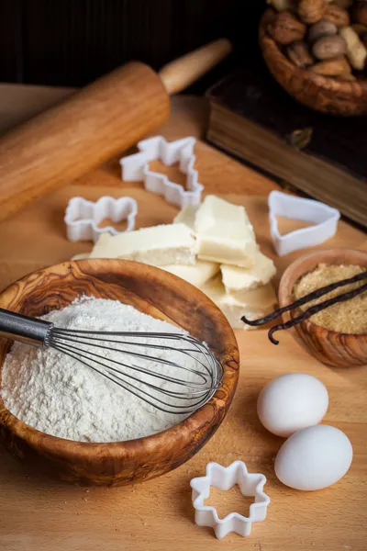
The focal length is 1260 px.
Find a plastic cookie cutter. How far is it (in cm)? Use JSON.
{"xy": [168, 158], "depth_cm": 125.0}
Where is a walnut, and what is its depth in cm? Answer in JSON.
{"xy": [286, 28], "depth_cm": 117.0}
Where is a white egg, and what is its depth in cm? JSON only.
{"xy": [314, 458], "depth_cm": 95.3}
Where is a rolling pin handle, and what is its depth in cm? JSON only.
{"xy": [194, 65], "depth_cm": 126.8}
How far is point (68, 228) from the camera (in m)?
1.154
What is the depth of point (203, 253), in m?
1.096
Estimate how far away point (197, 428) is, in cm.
91.9
